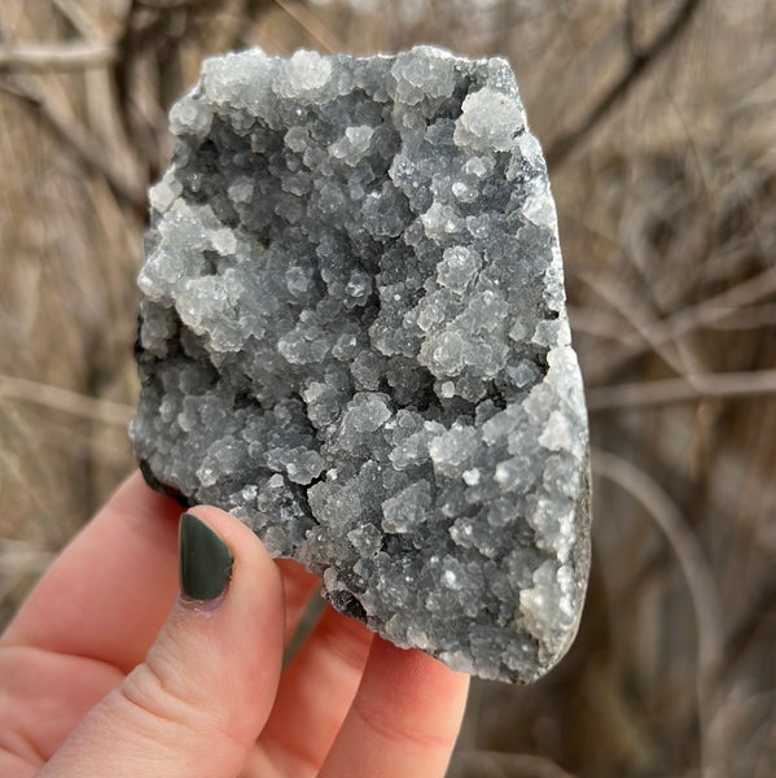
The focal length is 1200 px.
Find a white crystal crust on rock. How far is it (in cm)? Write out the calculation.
Location: (375, 348)
Endpoints: (261, 52), (489, 674)
Size in pixels = sqrt((489 - 261)**2 + (674 - 52)**2) = 662 px
Physical size ~ 9.3 cm
Depth = focal length * physical size / size in pixels = 1200 * 9.3 / 662 = 16.9 cm
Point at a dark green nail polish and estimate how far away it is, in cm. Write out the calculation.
Location: (202, 560)
Endpoints: (191, 514), (210, 599)
Size in pixels = sqrt((210 - 191)**2 + (599 - 514)**2) = 87 px
Physical size ~ 1.2 cm
Depth = focal length * physical size / size in pixels = 1200 * 1.2 / 87 = 16.6 cm
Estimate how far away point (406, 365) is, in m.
0.17
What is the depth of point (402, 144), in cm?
17.0
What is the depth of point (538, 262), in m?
0.16
